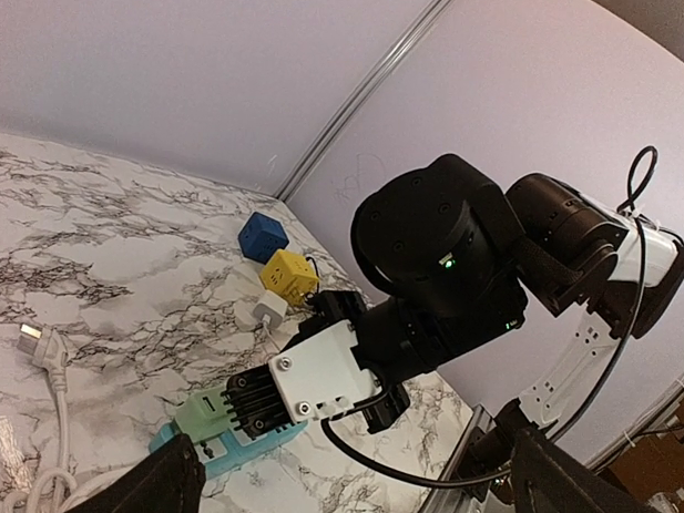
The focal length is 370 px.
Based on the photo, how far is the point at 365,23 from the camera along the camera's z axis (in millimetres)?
758

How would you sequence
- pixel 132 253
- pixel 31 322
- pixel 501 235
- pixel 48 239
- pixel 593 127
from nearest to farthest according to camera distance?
pixel 501 235 < pixel 31 322 < pixel 48 239 < pixel 132 253 < pixel 593 127

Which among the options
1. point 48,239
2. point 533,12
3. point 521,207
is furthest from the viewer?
point 533,12

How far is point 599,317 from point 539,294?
27.3cm

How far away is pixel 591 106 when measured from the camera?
2.136 feet

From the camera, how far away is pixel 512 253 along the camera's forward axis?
0.186 meters

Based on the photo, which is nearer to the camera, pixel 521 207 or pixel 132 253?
pixel 521 207

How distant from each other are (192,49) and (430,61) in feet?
1.893

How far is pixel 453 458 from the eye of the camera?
1.671 ft

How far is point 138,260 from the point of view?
41.6cm

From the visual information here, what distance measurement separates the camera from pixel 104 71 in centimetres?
46.6

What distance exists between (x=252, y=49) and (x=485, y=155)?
1.764 feet

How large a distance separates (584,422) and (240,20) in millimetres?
1050

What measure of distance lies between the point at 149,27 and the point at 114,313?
0.451 metres

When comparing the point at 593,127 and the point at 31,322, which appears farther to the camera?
the point at 593,127

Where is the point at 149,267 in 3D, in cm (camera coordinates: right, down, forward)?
(-23.8, 1.3, 42.2)

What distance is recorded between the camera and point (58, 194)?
387 mm

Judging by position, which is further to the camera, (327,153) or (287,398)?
(327,153)

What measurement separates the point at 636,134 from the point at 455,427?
28.06 inches

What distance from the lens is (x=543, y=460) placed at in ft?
0.235

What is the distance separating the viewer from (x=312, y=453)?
359 mm

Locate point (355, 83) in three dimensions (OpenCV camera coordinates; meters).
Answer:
(0.032, -0.442, 0.890)

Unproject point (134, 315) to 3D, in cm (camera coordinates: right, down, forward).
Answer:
(-21.8, 6.0, 34.9)
